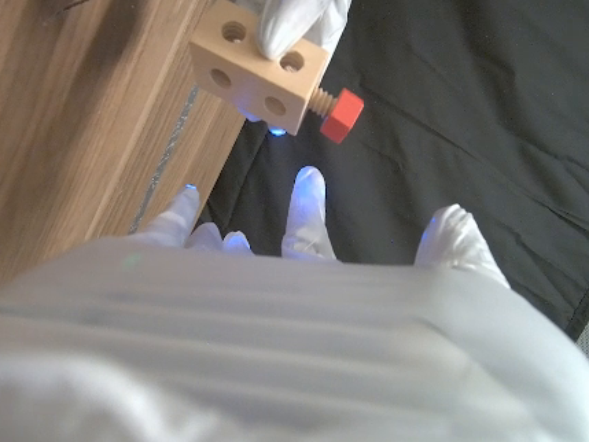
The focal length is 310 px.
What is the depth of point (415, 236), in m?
0.654
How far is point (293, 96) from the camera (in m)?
0.147
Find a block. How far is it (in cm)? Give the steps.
Location: (268, 88)
Edge pixels: (193, 34), (311, 94)
Size in the image = √((311 − 193)² + (94 − 34)²) = 132 px
Actual size ≈ 6.1 cm
Distance = focal length × actual size ÷ size in the image = 310 × 6.1 ÷ 132 = 14.3 cm
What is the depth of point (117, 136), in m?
0.290
